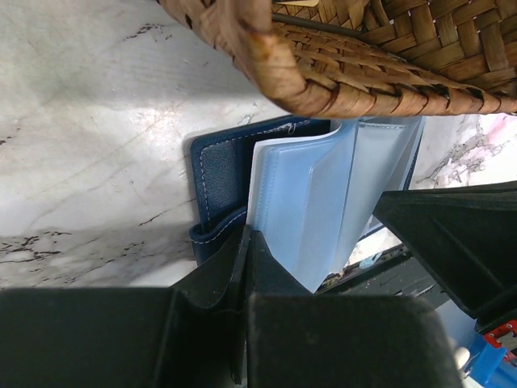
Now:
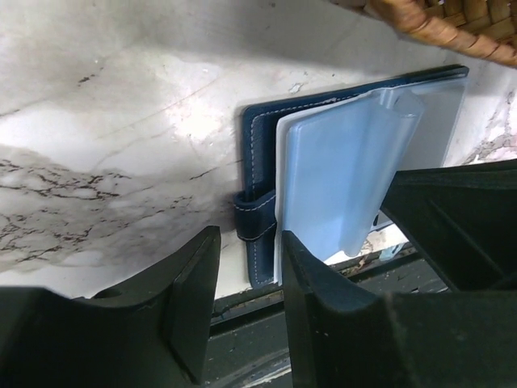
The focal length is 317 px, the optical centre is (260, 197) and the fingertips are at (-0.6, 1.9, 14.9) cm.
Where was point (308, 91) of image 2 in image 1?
[260, 122]
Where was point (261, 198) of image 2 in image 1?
[218, 225]
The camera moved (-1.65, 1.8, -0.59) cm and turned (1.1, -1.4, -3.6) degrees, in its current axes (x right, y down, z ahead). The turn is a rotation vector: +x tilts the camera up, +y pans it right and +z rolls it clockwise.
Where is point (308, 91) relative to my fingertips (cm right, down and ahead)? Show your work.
In image 1: (260, 122)
Lens distortion: small
Corrected for the turn = (260, 122) rotated by (-1.1, 1.4, 3.6) degrees = (272, 129)
Parallax in y = 129 - 91 = 38 px
Pixels from centre = 129 - 197 = -68 px
Depth = (focal length · move down - pixels from centre · move ahead) / parallax = (317 · 1.8 - (-68) · (-0.59)) / 38 = (570.6 - 40.12) / 38 = 530.48 / 38 = 14.0 cm
Right of the camera = (x - centre x) · depth / focal length = (308 - 260) · 14.0 / 317 = 2.1 cm
Down from the camera = (y - centre y) · depth / focal length = (91 - 197) · 14.0 / 317 = -4.7 cm
Offset = (right, down, depth) - fingertips = (2.1, -4.7, 14.0) - (-0.6, 1.9, 14.9) = (2.7, -6.6, -0.9) cm
Is that point where the fingertips would close? no
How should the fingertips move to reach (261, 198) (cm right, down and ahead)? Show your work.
In image 1: (218, 225)
Lens distortion: small
Corrected for the turn = (218, 225) rotated by (-1.1, 1.4, 3.6) degrees = (224, 229)
Parallax in x = 224 - 261 = -37 px
Pixels from centre = 224 - 260 = -36 px
Depth = (focal length · move right - pixels from centre · move ahead) / parallax = (317 · (-1.65) - (-36) · (-0.59)) / (-37) = (-523.05 - 21.24) / (-37) = -544.29 / (-37) = 14.7 cm
Right of the camera = (x - centre x) · depth / focal length = (261 - 260) · 14.7 / 317 = 0.0 cm
Down from the camera = (y - centre y) · depth / focal length = (198 - 197) · 14.7 / 317 = 0.0 cm
Offset = (right, down, depth) - fingertips = (0.0, 0.0, 14.7) - (-0.6, 1.9, 14.9) = (0.6, -1.9, -0.2) cm
Is that point where the fingertips would close? maybe
